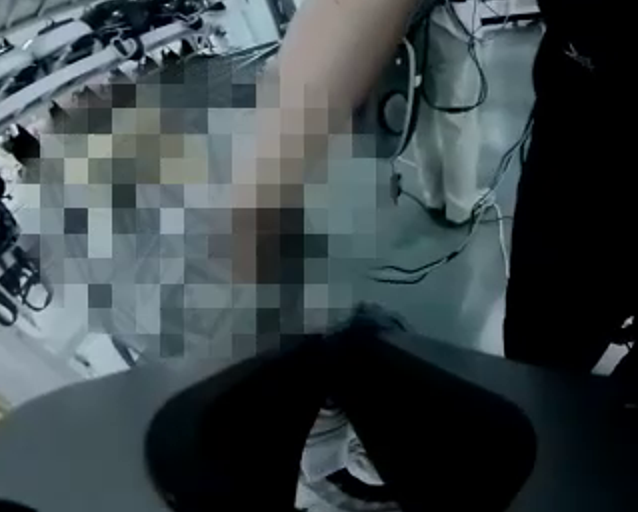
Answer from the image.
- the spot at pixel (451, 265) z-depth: 46.1 inches.
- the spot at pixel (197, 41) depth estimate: 71.0 inches.
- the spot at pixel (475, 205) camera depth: 52.1 inches.
